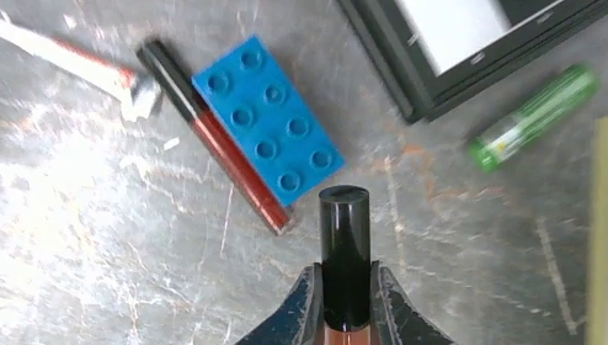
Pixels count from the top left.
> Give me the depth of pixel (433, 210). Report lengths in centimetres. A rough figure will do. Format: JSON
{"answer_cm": 27}
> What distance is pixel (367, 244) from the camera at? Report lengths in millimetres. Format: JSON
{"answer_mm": 134}
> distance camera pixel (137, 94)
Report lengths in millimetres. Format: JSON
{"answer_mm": 254}
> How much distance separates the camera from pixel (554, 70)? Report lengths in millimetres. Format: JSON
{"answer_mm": 267}
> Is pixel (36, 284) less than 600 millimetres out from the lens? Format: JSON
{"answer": true}
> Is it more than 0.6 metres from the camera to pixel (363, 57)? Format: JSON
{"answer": false}
